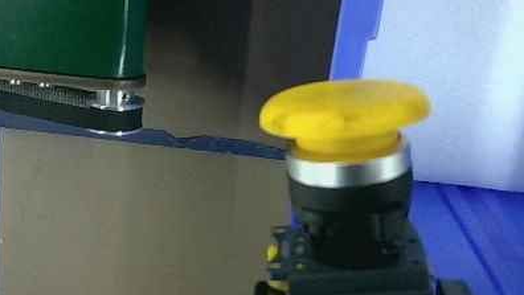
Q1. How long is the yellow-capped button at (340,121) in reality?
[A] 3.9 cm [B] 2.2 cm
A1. A

